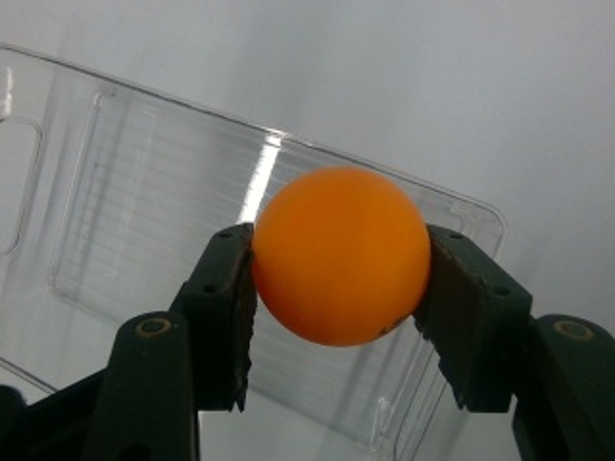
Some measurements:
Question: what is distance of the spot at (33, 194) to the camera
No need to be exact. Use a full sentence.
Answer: From where the picture was taken, the spot at (33, 194) is about 12 in away.

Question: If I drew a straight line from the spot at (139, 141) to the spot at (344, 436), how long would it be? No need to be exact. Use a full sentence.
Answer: The real-world distance between the spot at (139, 141) and the spot at (344, 436) is approximately 9 in.

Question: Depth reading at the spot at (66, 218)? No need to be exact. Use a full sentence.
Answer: From the viewpoint of this photo, the spot at (66, 218) is 12 in away.

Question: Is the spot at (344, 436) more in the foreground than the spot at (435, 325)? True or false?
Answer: False

